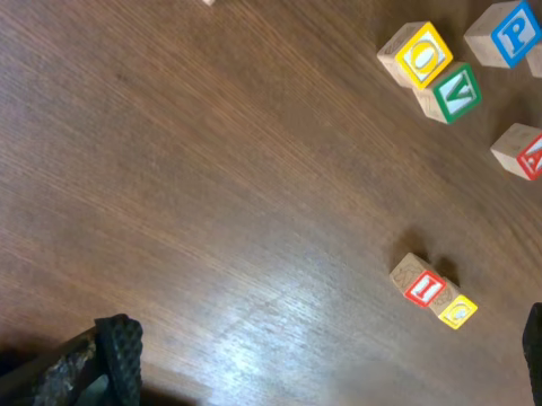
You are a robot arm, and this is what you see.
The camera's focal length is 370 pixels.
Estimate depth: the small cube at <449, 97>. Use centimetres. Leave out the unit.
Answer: 24.6
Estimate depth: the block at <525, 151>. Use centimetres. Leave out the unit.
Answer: 27.9
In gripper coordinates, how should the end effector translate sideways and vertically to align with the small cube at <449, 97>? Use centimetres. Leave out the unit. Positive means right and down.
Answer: (8.7, -2.8)
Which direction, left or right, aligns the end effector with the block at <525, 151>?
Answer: right
